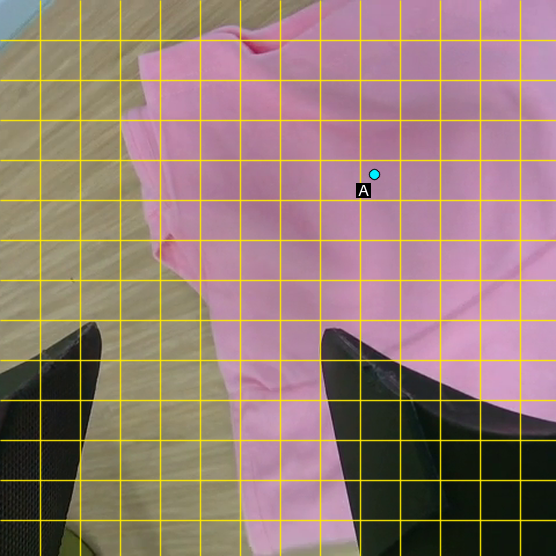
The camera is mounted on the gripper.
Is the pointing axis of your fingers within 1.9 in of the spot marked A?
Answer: No
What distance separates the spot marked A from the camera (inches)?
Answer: 8.1
